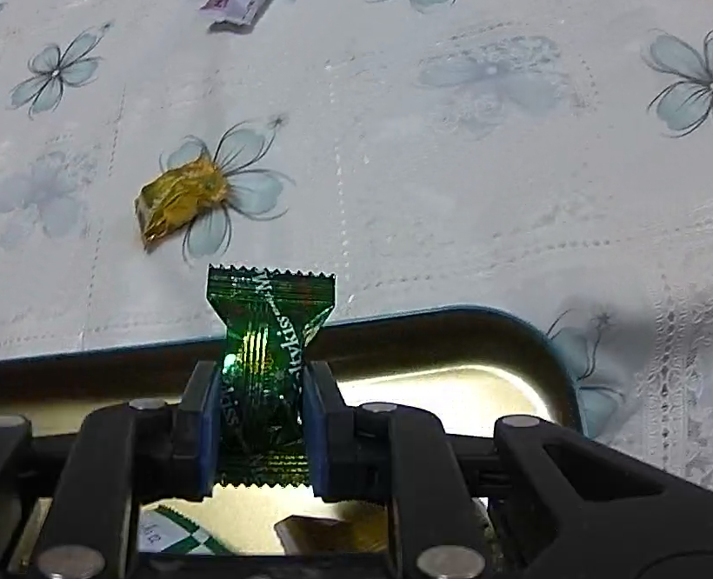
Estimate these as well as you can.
> What is the distance between the camera and the surface at (569,156)? (Unit: centimetres) Round it. Return JSON.
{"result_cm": 27}
> How far are the surface at (216,199) and the surface at (170,63) from each other? (Unit: centimetres) Round it. Return JSON.
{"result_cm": 12}
> Please tell me the depth of the surface at (645,82) as seen from the camera. (Unit: centimetres) Round it. Return JSON.
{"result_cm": 28}
